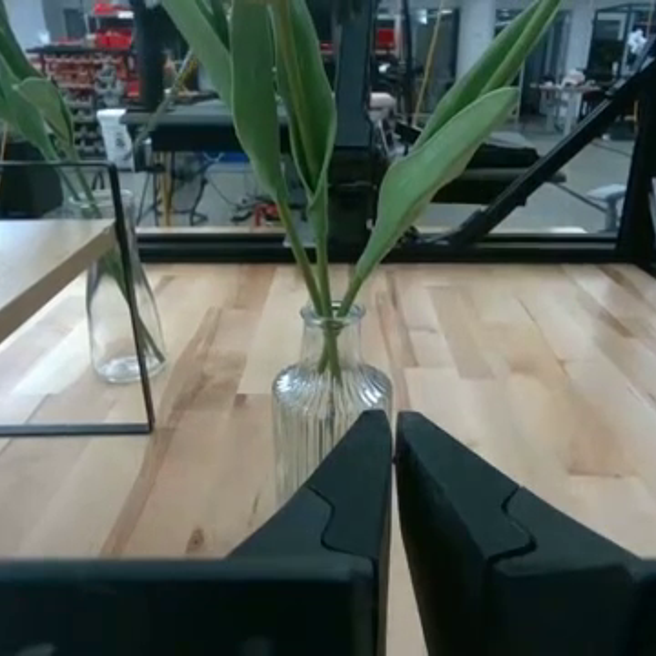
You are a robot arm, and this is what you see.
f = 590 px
What is the fingertip distance to the vase near (321, 392)?
Options: 22.1 cm | 46.8 cm | 15.2 cm | 32.2 cm

15.2 cm

